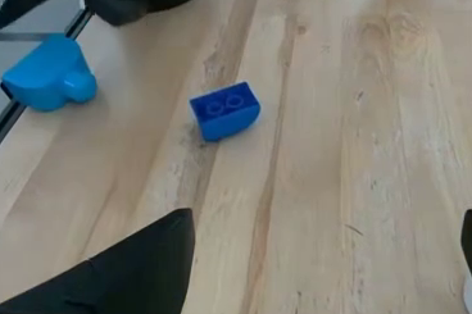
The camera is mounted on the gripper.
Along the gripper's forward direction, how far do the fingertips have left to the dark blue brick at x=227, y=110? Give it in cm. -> 21.5
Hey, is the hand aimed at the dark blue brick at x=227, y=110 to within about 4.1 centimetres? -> No
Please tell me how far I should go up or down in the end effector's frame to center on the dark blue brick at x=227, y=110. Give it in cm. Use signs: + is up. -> -2.4
